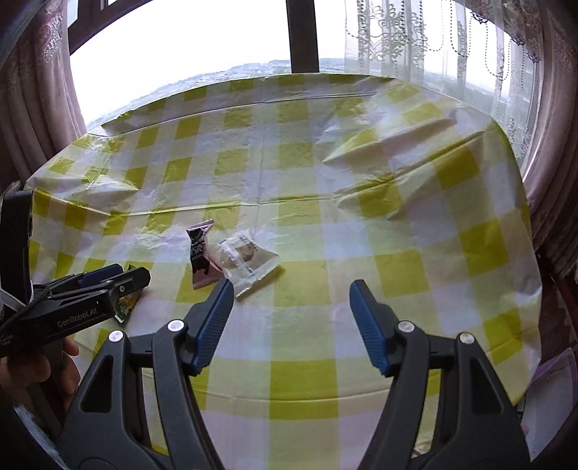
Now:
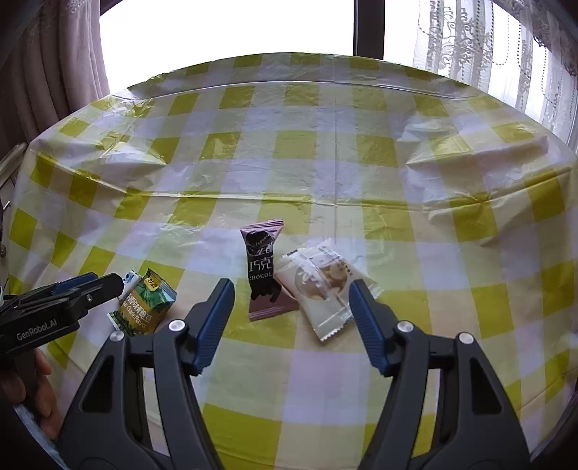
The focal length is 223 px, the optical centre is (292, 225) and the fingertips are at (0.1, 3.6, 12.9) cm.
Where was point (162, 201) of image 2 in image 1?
[137, 218]
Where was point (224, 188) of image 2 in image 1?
[180, 203]
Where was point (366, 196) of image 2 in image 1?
[283, 194]
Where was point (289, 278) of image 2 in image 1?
[217, 257]
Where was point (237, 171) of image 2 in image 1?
[189, 189]
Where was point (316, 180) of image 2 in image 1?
[245, 188]
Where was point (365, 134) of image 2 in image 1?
[286, 144]
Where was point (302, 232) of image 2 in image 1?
[232, 227]
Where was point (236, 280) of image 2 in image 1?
[186, 265]
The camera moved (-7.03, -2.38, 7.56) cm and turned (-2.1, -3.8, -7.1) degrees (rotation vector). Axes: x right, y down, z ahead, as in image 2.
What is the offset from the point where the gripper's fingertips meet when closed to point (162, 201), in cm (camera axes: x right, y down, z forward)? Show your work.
Match in image 1: (137, 218)
Lens distortion: too large to triangulate
Estimated depth ~ 26.3 cm
Right of the camera ~ -17.5 cm
Down from the camera ~ -3.1 cm
From the fingertips = (right, down, depth) - fingertips = (-17.5, -3.1, 26.3) - (0.1, 3.6, 12.9) = (-17.6, -6.7, 13.4) cm
Would the fingertips close on that exact spot? no
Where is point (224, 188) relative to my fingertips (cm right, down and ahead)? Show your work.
Match in image 1: (180, 203)
Lens distortion: too large to triangulate
Estimated depth ~ 26.5 cm
Right of the camera ~ -8.4 cm
Down from the camera ~ -4.5 cm
From the fingertips = (right, down, depth) - fingertips = (-8.4, -4.5, 26.5) - (0.1, 3.6, 12.9) = (-8.5, -8.1, 13.6) cm
Would the fingertips close on that exact spot? no
